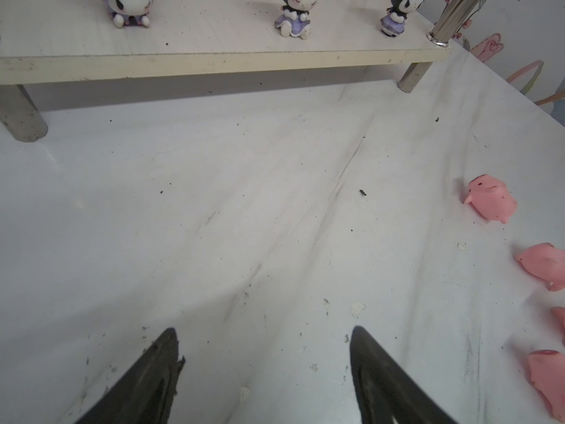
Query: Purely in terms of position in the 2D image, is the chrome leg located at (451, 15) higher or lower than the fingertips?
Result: Higher
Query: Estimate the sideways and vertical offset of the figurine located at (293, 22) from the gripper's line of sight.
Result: Right 1.2in and up 5.1in
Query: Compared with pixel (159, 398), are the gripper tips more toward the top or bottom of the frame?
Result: Top
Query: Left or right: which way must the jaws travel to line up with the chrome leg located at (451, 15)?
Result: Right
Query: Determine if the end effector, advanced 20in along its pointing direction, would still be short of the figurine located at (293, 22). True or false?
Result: False
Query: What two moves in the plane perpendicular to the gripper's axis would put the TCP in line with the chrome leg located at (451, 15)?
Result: Right 9.2in and up 6.0in
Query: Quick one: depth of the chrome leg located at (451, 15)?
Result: Around 11.5in
